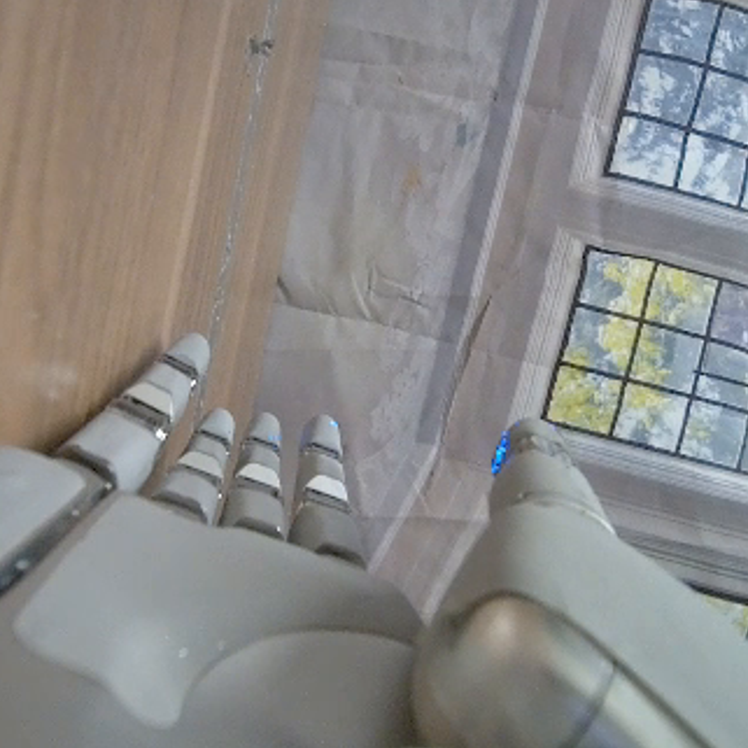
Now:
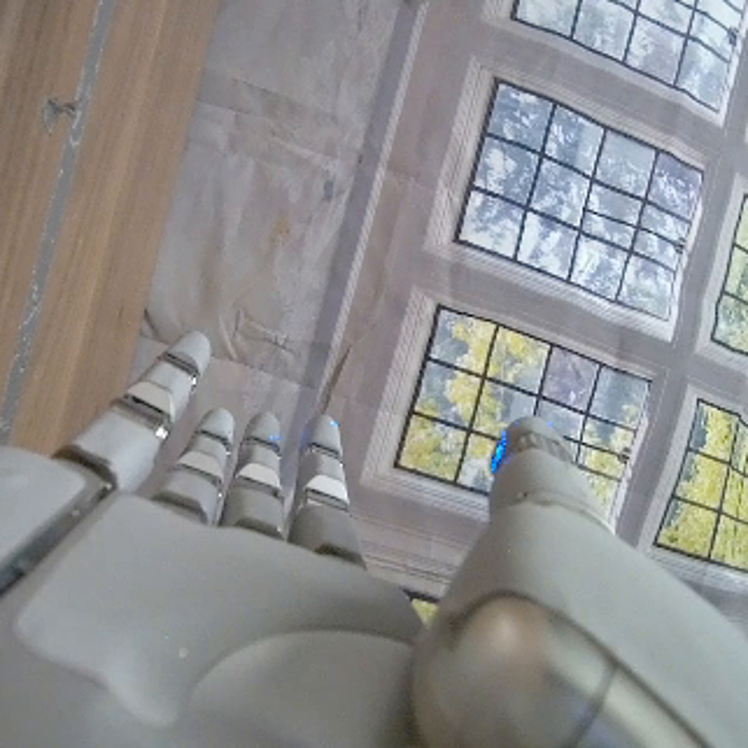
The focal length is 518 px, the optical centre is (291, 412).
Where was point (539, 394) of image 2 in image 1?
[706, 336]
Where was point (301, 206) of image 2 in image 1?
[433, 154]
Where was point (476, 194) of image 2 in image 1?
[629, 120]
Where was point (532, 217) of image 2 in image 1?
[695, 139]
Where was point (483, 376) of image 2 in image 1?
[640, 319]
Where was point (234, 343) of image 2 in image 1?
[367, 303]
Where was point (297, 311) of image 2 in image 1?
[431, 264]
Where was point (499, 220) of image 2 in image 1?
[656, 146]
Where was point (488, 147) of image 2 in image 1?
[642, 66]
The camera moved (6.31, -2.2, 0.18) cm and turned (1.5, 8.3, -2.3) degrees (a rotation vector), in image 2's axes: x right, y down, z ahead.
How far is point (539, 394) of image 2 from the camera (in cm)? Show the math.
Match in image 1: (706, 336)
Lens distortion: small
Without the rotation = (706, 336) rotated by (-1.5, -8.3, 2.3) degrees = (596, 370)
Parallax in x = 596 - 539 = 57 px
Pixels from centre = 596 - 291 = 305 px
Depth = (focal length × move right - pixels from centre × move ahead) / parallax = (518 × 6.31 - 305 × 0.18) / 57 = (3268.58 - 54.9) / 57 = 3213.68 / 57 = 56.4 cm
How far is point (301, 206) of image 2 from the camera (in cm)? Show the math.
Match in image 1: (433, 154)
Lens distortion: small, but non-square pixels can throw off triangulation
Estimated depth ≈ 53.5 cm
